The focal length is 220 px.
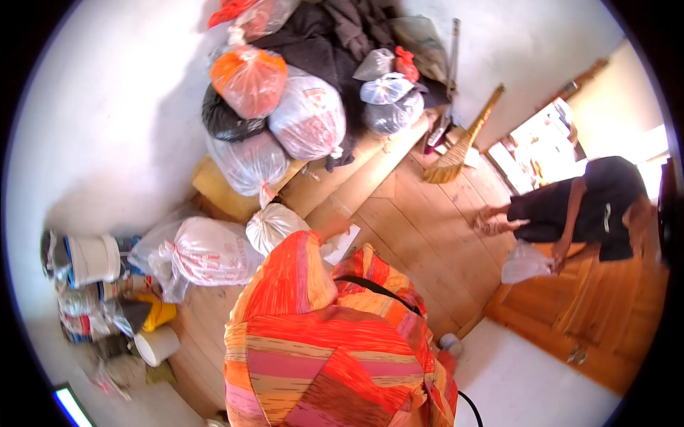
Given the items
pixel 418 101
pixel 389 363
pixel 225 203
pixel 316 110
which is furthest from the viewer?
pixel 225 203

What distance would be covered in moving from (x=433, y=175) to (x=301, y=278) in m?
1.33

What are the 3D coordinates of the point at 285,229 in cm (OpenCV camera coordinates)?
(-25.0, 6.8, 96.0)

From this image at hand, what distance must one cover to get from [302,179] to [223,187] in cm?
42.8

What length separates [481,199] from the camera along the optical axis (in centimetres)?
130.5

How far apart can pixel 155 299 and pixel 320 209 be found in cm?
162.8

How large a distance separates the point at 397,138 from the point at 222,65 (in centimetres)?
96.6

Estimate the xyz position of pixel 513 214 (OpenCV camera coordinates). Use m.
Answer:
(0.965, 0.002, 0.947)

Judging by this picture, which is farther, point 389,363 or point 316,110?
point 316,110

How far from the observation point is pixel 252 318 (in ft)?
0.44

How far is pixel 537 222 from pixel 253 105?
143.1cm

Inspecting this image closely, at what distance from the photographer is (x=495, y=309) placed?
44.00 inches

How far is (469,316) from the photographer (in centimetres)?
122.7

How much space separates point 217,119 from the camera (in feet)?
2.16

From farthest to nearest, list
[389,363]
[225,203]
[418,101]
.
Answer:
[225,203] → [418,101] → [389,363]

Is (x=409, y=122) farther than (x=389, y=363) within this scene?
Yes

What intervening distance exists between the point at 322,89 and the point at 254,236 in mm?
699

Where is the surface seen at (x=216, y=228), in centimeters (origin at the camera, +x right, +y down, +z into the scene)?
(-64.4, 7.4, 99.9)

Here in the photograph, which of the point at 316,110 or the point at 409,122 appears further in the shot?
the point at 409,122

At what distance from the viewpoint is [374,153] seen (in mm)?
1156

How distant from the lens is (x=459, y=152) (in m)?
1.16

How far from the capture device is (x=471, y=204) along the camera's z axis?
1306 millimetres

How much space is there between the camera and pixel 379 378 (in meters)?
0.15
